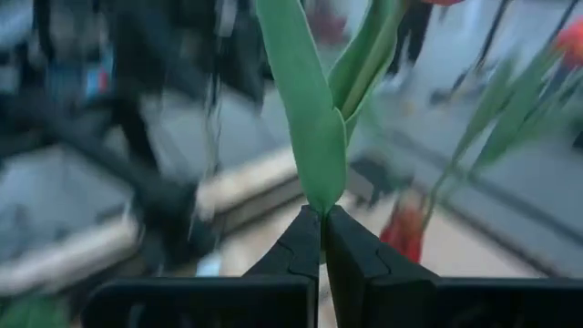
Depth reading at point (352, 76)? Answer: The camera is 10.9 centimetres from point (352, 76).
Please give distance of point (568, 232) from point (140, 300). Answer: It's about 225.4 centimetres.
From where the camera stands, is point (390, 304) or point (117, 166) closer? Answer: Should be point (390, 304).
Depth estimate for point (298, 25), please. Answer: 9.4 centimetres, roughly.
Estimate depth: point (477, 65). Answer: Around 322.9 centimetres.
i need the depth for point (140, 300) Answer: About 3.6 centimetres from the camera.
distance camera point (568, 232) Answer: Point (568, 232) sits about 163.4 centimetres away.
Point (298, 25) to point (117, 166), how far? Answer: I'd say 43.7 centimetres.
